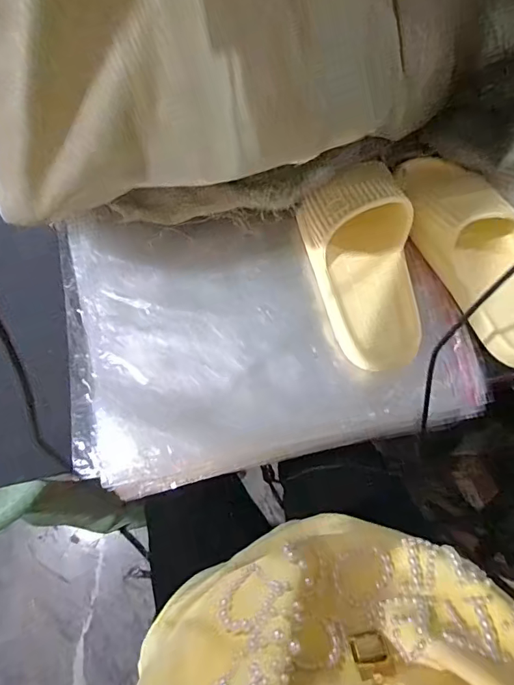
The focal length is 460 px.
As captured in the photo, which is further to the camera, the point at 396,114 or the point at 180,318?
the point at 180,318

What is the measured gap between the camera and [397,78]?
1.187ft

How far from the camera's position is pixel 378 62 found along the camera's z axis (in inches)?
13.22

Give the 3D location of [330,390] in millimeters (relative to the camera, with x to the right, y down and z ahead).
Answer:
(76, 49, 467)

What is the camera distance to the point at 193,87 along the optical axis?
27.5 centimetres

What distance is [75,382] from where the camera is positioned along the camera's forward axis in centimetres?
44.8

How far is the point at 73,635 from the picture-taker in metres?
1.131

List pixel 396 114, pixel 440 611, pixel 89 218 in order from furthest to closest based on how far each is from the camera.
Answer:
pixel 89 218 → pixel 396 114 → pixel 440 611

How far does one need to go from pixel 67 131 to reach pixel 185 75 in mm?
90

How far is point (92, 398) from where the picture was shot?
1.457ft

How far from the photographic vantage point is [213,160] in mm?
305

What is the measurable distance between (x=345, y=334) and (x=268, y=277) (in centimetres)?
10.7

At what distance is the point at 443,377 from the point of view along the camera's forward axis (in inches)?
18.24

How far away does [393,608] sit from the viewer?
0.820 ft

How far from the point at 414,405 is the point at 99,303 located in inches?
13.52

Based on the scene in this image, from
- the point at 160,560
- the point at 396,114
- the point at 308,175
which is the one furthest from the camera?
the point at 160,560

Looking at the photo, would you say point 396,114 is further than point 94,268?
No

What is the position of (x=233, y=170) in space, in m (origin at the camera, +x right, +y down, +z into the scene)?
(-0.015, -0.115, 0.304)

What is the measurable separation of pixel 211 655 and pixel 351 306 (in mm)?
334

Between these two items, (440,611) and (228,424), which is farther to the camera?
(228,424)

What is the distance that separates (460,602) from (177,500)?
0.515 metres

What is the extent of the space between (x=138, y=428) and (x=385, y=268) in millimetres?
300

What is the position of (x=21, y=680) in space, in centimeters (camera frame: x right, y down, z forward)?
(-57.3, 82.3, 111.2)
